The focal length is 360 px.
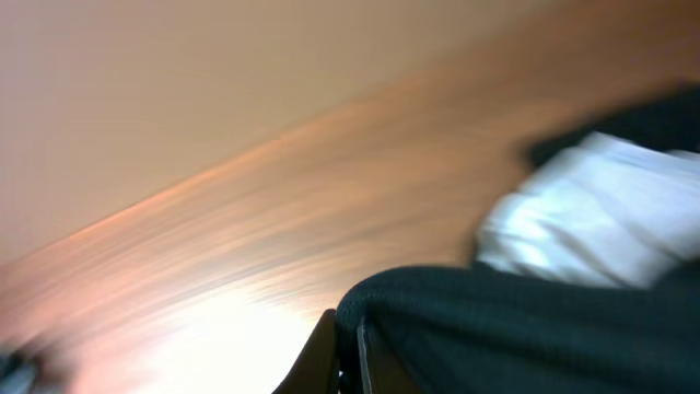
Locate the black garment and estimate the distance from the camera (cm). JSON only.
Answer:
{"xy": [525, 327], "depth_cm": 31.7}

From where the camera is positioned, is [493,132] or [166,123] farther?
[166,123]

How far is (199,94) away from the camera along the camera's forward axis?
19.65 inches

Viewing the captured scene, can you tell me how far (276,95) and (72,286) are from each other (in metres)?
0.538

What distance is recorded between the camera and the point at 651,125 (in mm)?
356

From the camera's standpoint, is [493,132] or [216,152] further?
[216,152]

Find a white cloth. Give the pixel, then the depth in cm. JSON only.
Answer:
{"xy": [592, 213], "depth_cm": 33.1}

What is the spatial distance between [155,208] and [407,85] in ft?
1.646

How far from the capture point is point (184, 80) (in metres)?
0.474

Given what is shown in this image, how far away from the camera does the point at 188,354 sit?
480mm

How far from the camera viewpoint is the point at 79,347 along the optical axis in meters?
0.577

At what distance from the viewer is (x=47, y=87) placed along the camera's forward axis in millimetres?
447

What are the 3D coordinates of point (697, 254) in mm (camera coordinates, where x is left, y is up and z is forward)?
(-290, -49, 292)

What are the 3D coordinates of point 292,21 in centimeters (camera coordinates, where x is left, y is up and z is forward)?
(6.6, 21.3, 43.1)

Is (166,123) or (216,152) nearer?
(166,123)

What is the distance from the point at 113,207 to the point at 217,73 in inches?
15.59

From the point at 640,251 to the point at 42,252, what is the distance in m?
1.028

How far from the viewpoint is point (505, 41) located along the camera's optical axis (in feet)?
1.617

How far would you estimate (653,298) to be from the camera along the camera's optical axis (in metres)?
0.299
